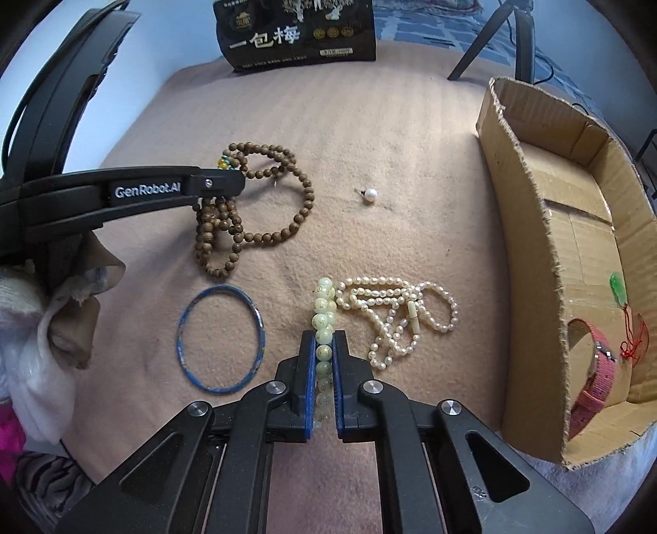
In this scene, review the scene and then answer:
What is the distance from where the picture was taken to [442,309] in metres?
0.133

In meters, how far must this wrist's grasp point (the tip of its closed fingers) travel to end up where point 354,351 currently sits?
0.018

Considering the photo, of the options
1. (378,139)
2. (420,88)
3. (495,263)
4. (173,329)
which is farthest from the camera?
(420,88)

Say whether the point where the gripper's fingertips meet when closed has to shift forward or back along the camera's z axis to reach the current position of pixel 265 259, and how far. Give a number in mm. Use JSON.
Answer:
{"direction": "forward", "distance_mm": 36}

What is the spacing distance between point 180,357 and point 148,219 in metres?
0.151

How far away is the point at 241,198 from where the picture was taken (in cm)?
19.2

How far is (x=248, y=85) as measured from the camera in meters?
0.285

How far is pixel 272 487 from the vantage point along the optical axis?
0.109 m

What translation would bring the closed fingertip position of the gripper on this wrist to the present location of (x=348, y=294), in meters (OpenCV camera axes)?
(0.014, -0.024, 0.018)

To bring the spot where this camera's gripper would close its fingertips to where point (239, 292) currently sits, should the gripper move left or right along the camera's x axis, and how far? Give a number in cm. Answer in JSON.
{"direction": "left", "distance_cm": 5.5}

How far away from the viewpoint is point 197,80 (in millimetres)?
348

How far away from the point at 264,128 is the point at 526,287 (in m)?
0.262

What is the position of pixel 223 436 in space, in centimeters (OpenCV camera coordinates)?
(-2.9, 4.8, 5.9)

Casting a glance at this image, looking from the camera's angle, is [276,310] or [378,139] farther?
[378,139]

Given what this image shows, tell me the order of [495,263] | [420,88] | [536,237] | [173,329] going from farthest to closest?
[420,88] → [173,329] → [495,263] → [536,237]

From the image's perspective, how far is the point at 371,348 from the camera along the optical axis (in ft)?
0.433

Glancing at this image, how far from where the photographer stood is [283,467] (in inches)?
4.49

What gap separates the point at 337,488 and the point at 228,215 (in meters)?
0.190

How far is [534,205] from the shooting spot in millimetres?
86

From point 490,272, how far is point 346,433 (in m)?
0.131

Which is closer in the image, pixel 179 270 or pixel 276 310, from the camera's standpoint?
pixel 276 310

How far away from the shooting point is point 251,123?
237mm

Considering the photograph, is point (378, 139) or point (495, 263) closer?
point (495, 263)

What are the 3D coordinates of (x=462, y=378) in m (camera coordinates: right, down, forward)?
(0.077, 0.059, 0.117)

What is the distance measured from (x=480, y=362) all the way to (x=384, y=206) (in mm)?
118

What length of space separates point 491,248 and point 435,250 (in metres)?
0.042

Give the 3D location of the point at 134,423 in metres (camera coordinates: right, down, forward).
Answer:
(-0.155, 0.124, 0.137)
